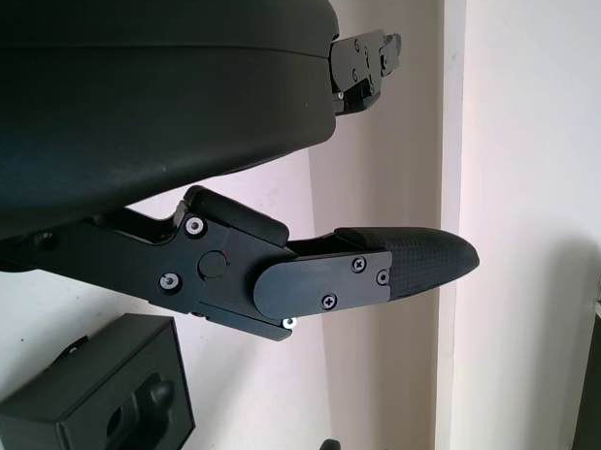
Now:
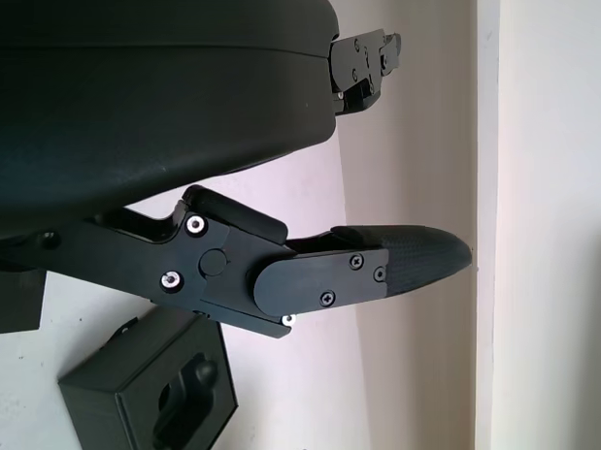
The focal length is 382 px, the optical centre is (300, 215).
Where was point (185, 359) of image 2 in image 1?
[139, 380]
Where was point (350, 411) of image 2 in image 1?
[315, 423]
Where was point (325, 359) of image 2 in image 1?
[290, 371]
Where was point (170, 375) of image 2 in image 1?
[121, 398]
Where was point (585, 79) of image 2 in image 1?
[542, 101]
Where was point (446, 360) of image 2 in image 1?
[409, 370]
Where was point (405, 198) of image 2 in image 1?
[372, 210]
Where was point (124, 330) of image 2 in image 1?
[72, 350]
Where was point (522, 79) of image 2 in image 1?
[485, 98]
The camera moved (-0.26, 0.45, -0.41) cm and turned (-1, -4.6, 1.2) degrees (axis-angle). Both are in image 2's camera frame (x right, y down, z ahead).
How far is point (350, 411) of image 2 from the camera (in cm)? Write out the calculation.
Match in image 1: (315, 423)
Lens distortion: small
With the camera's turn undone = (315, 423) rotated by (1, 4.6, -1.2) degrees = (350, 415)
Parallax in y = 415 - 411 = 4 px, too small to triangulate
Depth by eye: about 57.1 cm
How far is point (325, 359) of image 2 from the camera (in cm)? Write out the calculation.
Match in image 1: (290, 371)
Lens distortion: small
With the camera's turn undone = (290, 371) rotated by (1, 4.6, -1.2) degrees = (324, 363)
Parallax in y = 363 - 359 = 4 px, too small to triangulate
Depth by eye: about 46.5 cm
